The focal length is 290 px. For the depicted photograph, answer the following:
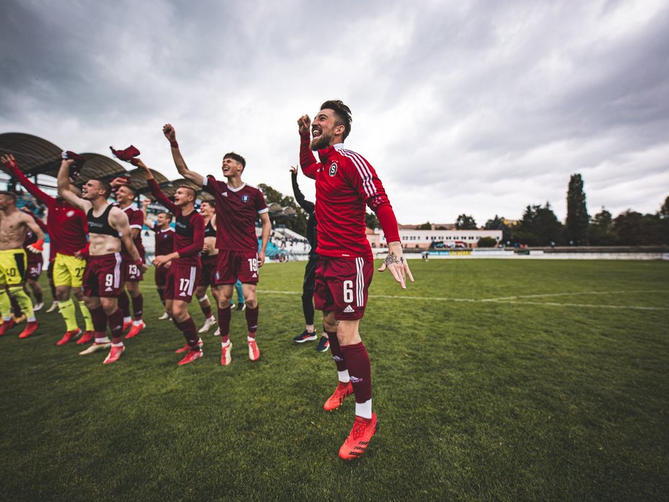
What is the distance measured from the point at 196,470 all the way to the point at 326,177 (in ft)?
7.30

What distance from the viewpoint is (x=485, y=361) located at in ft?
11.5

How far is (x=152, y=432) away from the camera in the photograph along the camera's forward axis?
217 centimetres

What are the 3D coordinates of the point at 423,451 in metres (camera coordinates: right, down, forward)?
(0.60, 1.35, 1.95)

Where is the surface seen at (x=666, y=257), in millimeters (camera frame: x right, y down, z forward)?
(38286, 688, 33472)

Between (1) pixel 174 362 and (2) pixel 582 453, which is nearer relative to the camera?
(2) pixel 582 453

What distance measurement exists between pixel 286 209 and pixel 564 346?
41287mm

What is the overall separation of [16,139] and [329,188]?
25246 mm

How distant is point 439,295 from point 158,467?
7.85 meters

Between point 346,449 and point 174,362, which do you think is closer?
point 346,449

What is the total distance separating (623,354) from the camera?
3699 mm

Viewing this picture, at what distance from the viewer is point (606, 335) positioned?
14.7ft

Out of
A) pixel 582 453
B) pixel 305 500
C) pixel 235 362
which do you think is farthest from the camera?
pixel 235 362

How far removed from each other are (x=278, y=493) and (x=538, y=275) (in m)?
16.1

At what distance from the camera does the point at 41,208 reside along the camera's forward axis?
14.2 m

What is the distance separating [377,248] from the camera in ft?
202

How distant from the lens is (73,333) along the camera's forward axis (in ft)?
15.3

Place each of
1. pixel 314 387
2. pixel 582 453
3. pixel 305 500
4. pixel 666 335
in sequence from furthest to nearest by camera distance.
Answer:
pixel 666 335 > pixel 314 387 > pixel 582 453 > pixel 305 500

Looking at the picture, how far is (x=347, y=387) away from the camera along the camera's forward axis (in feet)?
8.84

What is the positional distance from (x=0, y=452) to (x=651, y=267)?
3049cm

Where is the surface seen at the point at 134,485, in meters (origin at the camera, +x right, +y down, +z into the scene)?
(-1.18, 1.38, 1.68)

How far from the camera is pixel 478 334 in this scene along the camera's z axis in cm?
458

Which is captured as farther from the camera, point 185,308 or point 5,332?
point 5,332
